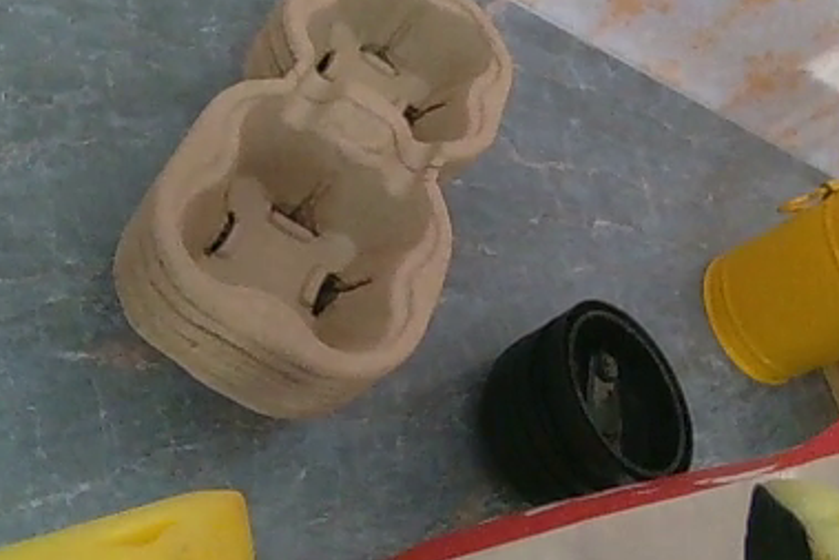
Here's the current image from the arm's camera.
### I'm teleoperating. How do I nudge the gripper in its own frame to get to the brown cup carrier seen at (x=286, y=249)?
left by 8.4 cm, then down by 9.4 cm, then forward by 23.5 cm

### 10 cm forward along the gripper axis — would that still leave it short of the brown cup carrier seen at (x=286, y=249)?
yes

